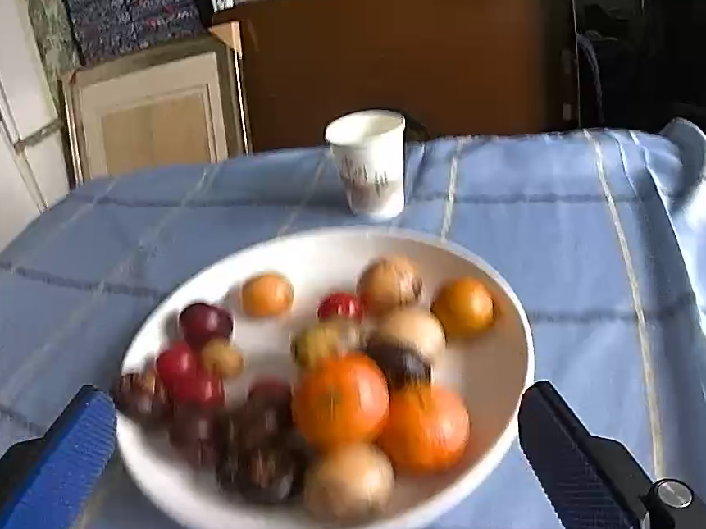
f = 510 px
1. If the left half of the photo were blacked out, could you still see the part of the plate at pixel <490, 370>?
yes
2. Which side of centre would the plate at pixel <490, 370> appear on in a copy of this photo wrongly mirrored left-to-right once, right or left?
left
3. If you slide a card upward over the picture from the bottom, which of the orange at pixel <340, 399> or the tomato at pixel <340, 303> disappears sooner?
the orange
